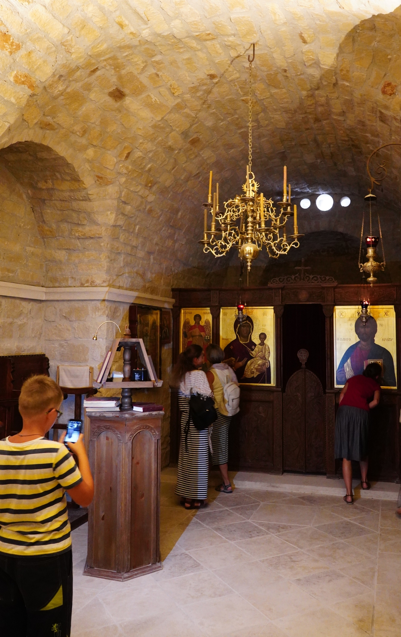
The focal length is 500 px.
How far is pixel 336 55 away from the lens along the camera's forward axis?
4.39 meters

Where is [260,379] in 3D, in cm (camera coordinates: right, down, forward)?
(84, 86, 710)

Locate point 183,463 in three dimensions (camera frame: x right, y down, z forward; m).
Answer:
(-0.19, 1.61, 5.57)

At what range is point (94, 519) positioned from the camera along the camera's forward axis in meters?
3.90

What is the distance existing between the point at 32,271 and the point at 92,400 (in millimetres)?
2237

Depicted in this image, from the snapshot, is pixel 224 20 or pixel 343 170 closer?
pixel 224 20

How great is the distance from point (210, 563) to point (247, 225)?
285 cm

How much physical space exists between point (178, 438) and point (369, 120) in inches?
191

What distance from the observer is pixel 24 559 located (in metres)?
2.09

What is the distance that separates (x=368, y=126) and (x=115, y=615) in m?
5.26

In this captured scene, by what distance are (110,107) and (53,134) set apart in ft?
1.98

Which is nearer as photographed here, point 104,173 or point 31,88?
point 31,88

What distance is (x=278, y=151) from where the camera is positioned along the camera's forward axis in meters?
7.02

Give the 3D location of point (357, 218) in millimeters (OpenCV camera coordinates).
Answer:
(2916, -1854, 9352)

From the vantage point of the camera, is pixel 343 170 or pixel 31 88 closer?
pixel 31 88

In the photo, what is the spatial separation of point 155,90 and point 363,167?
12.3 feet

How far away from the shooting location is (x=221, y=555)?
14.3ft

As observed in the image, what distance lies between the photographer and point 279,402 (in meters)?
6.98

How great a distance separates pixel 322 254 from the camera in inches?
439

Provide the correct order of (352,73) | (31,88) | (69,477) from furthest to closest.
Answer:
(352,73) → (31,88) → (69,477)

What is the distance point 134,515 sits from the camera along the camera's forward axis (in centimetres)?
391

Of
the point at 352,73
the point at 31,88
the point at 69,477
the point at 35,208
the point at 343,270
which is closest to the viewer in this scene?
the point at 69,477

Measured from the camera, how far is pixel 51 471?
209 centimetres
